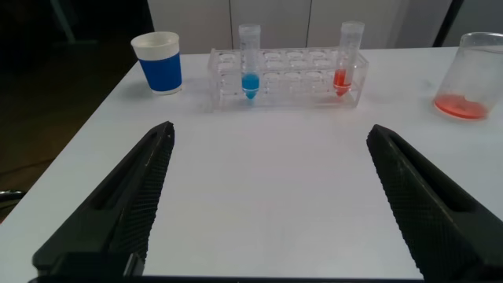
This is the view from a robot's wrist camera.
Prompt: If I'm looking through this camera, how far away is the blue-sleeved paper cup?
Response: 41.3 cm

Prompt: Is the width of the blue-sleeved paper cup above 10 cm? Return a boolean.
Response: false

